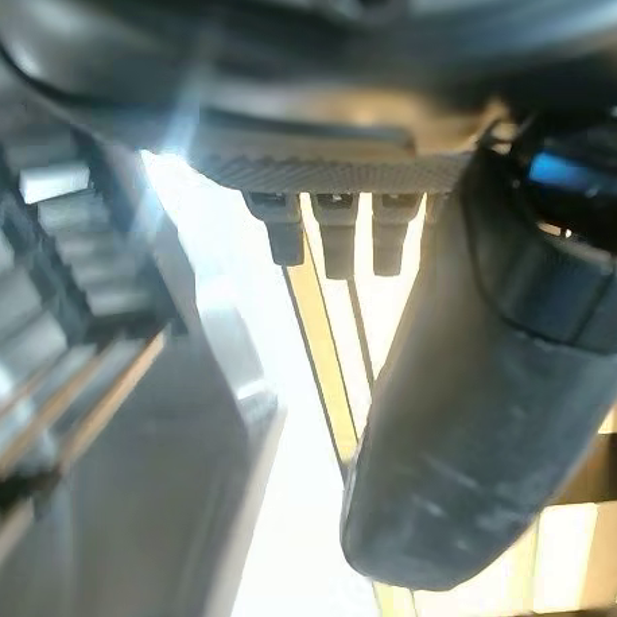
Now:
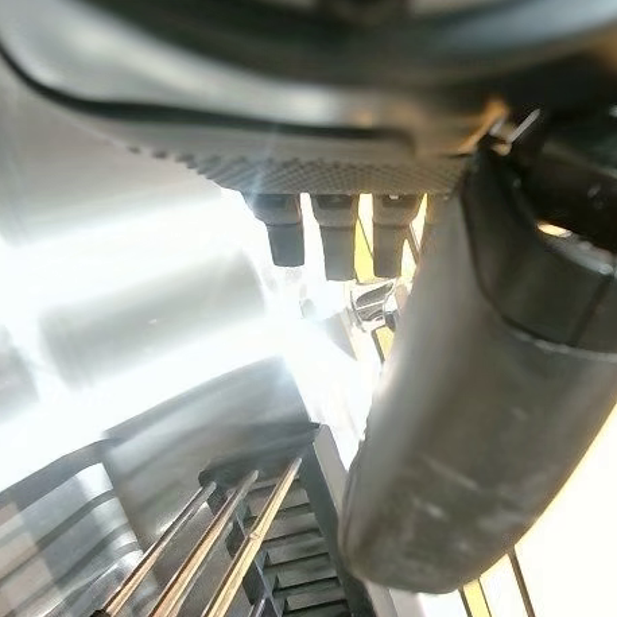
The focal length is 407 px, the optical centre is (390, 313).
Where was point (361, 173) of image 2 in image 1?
on the gripper
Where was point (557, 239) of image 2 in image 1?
on the gripper
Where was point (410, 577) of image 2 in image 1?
on the gripper
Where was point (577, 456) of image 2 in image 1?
on the gripper
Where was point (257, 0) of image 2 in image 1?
on the gripper
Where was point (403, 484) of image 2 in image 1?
on the gripper
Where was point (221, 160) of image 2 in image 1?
on the gripper
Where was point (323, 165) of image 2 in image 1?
on the gripper
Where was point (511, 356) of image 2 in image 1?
on the gripper
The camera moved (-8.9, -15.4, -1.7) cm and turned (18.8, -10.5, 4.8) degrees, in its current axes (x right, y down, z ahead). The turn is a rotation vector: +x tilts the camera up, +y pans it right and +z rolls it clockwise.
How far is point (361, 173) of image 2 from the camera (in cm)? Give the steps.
In image 1: it moves with the camera, so can't triangulate
Depth by eye ≈ 7.0 cm
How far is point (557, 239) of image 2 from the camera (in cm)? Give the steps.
In image 1: it moves with the camera, so can't triangulate
Depth by eye ≈ 4.4 cm
